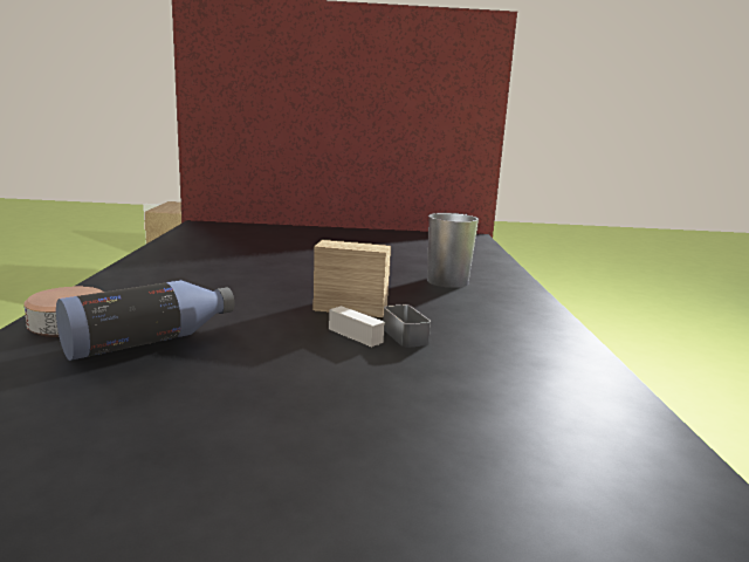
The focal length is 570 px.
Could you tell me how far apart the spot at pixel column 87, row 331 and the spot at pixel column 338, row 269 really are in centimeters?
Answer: 30.2 cm
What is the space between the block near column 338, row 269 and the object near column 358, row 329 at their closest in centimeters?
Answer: 4.6 cm
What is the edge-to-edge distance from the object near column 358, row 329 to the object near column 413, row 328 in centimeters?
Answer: 1.7 cm
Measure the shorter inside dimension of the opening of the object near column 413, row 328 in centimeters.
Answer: 3.2 cm
